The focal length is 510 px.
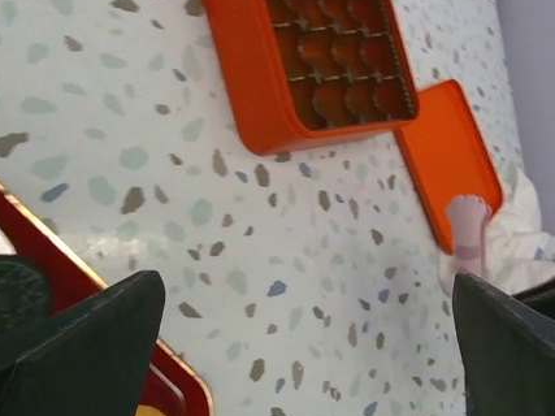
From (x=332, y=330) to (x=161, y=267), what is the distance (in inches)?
6.44

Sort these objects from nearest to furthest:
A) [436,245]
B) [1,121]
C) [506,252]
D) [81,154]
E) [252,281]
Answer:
1. [1,121]
2. [81,154]
3. [252,281]
4. [436,245]
5. [506,252]

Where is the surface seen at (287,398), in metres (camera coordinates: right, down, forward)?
(0.008, 0.141, 0.379)

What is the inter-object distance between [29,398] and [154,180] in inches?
10.22

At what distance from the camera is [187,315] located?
1.108 feet

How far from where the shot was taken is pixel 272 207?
1.326ft

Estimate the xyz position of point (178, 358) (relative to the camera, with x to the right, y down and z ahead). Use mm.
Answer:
(-57, 87, 305)

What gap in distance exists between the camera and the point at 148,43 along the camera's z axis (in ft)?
1.17

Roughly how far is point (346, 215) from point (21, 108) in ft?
0.89

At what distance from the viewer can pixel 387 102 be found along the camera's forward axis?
0.46m

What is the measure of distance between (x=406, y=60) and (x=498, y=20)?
0.55 meters

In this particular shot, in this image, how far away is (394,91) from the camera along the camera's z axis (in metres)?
0.48

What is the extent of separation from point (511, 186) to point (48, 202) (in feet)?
2.02

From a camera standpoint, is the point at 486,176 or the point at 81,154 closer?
the point at 81,154

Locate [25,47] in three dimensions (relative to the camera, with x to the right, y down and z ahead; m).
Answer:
(-0.142, -0.091, 0.301)

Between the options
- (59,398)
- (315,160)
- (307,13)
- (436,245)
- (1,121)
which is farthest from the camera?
(436,245)

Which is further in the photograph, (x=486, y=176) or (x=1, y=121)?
(x=486, y=176)

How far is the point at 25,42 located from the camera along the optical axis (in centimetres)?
30.1

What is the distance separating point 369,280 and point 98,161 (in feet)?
0.86

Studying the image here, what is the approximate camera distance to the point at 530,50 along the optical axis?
2.754ft

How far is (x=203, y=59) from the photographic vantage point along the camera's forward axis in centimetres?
38.5

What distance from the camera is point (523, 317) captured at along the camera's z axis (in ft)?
0.32

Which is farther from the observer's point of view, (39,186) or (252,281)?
(252,281)
